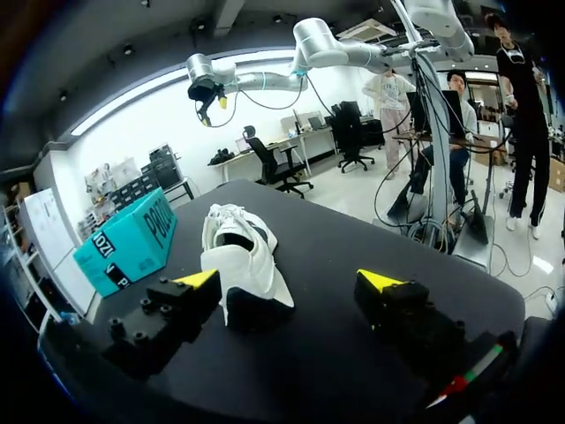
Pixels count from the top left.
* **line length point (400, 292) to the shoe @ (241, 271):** 143 mm
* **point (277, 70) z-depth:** 2939 mm
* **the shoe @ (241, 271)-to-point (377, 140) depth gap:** 3573 mm
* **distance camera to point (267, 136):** 3252 mm
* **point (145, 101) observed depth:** 2044 mm
